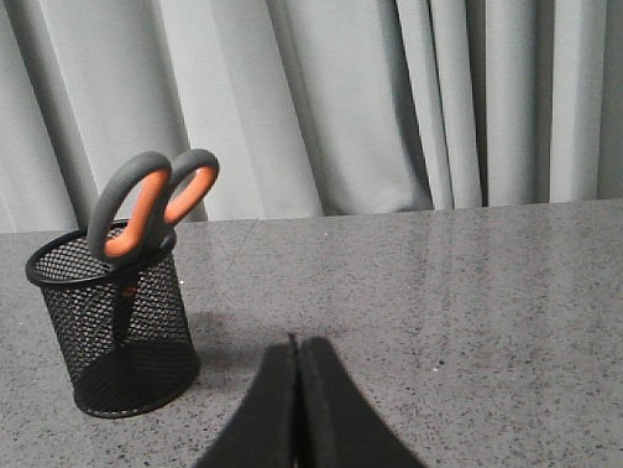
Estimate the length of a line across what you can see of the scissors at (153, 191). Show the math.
True size ≈ 7.2 cm
Endpoints: (97, 258), (187, 151)
Size in the image = √((187 - 97)² + (258 - 151)²) = 140 px
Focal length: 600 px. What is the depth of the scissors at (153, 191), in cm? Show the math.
Distance = focal length × true size / size in the image = 600 × 7.2 / 140 = 30.9 cm
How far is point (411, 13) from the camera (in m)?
0.551
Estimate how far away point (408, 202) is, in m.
0.652
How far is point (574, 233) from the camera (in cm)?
51.8
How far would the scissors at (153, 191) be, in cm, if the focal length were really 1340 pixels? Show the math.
Distance = focal length × true size / size in the image = 1340 × 7.2 / 140 = 68.9 cm
